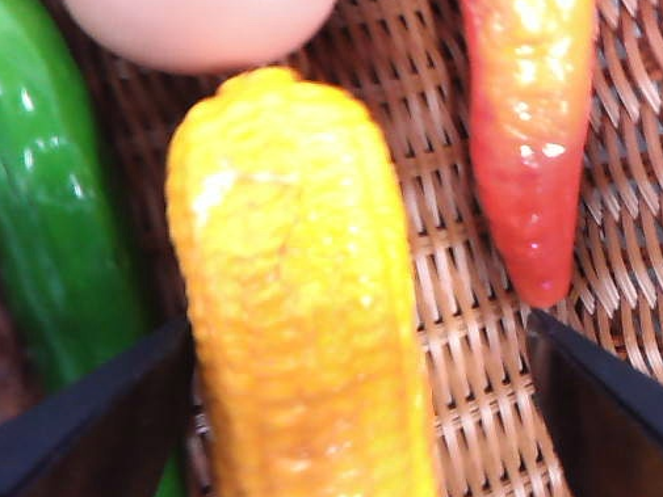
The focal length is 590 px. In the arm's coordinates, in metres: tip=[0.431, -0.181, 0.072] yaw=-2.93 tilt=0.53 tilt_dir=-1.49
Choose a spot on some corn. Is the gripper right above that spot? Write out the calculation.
Corn: pixel (294, 304)
Going straight down, the gripper lands at: (368, 328)
Offset right in the picture ≈ -0.014 m
Offset up in the picture ≈ 0.005 m
Picture right, in the arm's axes = (cos(yaw), sin(yaw)) = (cos(-2.93), sin(-2.93)) = (-0.978, -0.210)
Picture up, in the arm's axes = (-sin(yaw), cos(yaw)) = (0.210, -0.978)
Move = offset right × picture right + offset up × picture up = -0.014 × (-0.978, -0.210) + 0.005 × (0.210, -0.978) = (0.015, -0.002) m
Goal = tip + move = (0.431, -0.181) + (0.015, -0.002) = (0.446, -0.183) m
Length of the move = √(0.015² + (-0.002)²) = 0.015 m
Lined up (within 0.02 m)? 0.015 < 0.02, so yes
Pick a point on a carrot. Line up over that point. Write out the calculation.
Carrot: pixel (524, 67)
Going straight down, the gripper lands at: (368, 328)
Offset right in the picture ≈ 0.033 m
Offset up in the picture ≈ 0.054 m
Picture right, in the arm's axes = (cos(yaw), sin(yaw)) = (cos(-2.93), sin(-2.93)) = (-0.978, -0.210)
Picture up, in the arm's axes = (-sin(yaw), cos(yaw)) = (0.210, -0.978)
Move = offset right × picture right + offset up × picture up = 0.033 × (-0.978, -0.210) + 0.054 × (0.210, -0.978) = (-0.021, -0.060) m
Goal = tip + move = (0.431, -0.181) + (-0.021, -0.060) = (0.410, -0.241) m
Length of the move = √((-0.021)² + (-0.060)²) = 0.064 m
Lined up to begin with (within 0.02 m)? 0.064 ≥ 0.02, so no
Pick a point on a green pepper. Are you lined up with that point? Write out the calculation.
Green pepper: pixel (25, 160)
Going straight down, the gripper lands at: (368, 328)
Offset right in the picture ≈ -0.070 m
Offset up in the picture ≈ 0.035 m
Picture right, in the arm's axes = (cos(yaw), sin(yaw)) = (cos(-2.93), sin(-2.93)) = (-0.978, -0.210)
Picture up, in the arm's axes = (-sin(yaw), cos(yaw)) = (0.210, -0.978)
Move = offset right × picture right + offset up × picture up = -0.070 × (-0.978, -0.210) + 0.035 × (0.210, -0.978) = (0.076, -0.020) m
Goal = tip + move = (0.431, -0.181) + (0.076, -0.020) = (0.507, -0.201) m
Length of the move = √(0.076² + (-0.020)²) = 0.079 m
Lined up (within 0.02 m)? 0.079 ≥ 0.02, so no
